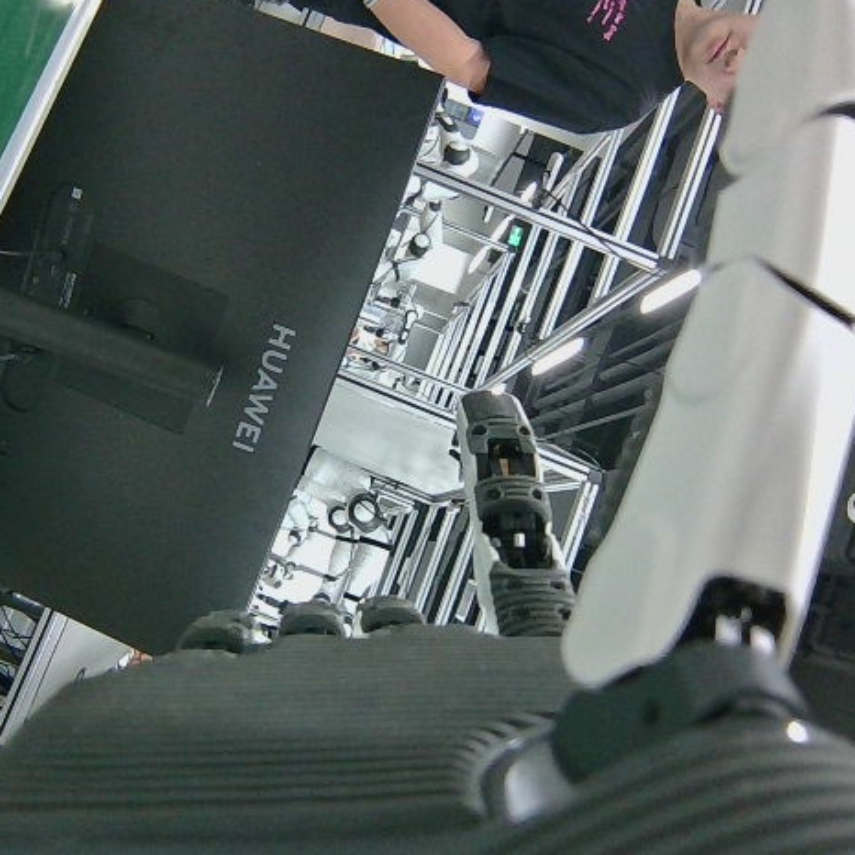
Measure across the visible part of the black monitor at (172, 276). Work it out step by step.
Physical span ≈ 51.6 cm
Edges: (53, 606), (267, 18)
Span in the image = √((267 - 53)² + (606 - 18)²) = 626 px
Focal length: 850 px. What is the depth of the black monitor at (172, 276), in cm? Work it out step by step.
Depth = focal length · physical span / span in the image = 850 · 51.6 / 626 = 70.1 cm
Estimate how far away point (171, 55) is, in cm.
64.9
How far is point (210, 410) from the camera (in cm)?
68.1
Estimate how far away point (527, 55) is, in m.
1.448
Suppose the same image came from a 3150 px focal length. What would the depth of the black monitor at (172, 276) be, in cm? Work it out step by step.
Depth = focal length · physical span / span in the image = 3150 · 51.6 / 626 = 259.6 cm
